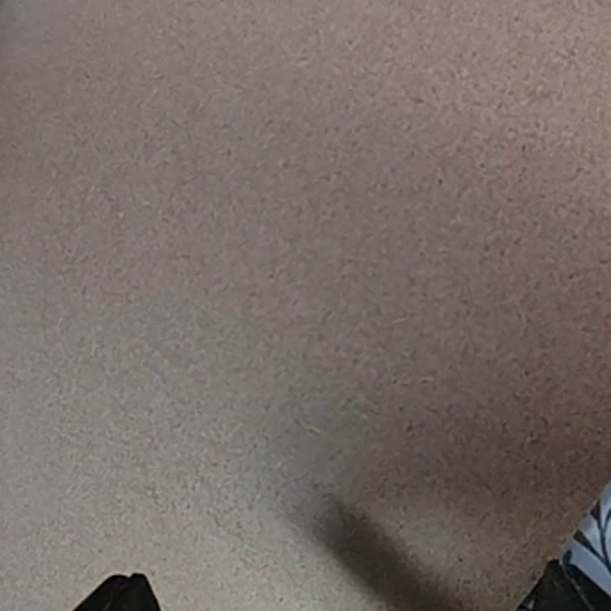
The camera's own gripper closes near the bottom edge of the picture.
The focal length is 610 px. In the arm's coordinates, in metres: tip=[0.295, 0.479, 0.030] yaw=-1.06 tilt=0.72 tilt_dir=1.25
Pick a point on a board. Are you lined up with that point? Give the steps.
Board: pixel (331, 227)
Going straight down, the gripper lands at: (392, 569)
Offset right in the image ≈ -0.012 m
Offset up in the image ≈ 0.067 m
Image right, in the arm's axes = (cos(yaw), sin(yaw)) = (cos(-1.06), sin(-1.06)) = (0.489, -0.872)
Image up, in the arm's axes = (-sin(yaw), cos(yaw)) = (0.872, 0.489)
Move = offset right * image right + offset up * image up = -0.012 * (0.489, -0.872) + 0.067 * (0.872, 0.489) = (0.053, 0.043) m
Goal = tip + move = (0.295, 0.479) + (0.053, 0.043) = (0.348, 0.522) m
Distance to move = sqrt(0.053^2 + 0.043^2) = 0.068 m
Lined up (within 0.02 m)? 0.068 >= 0.02, so no
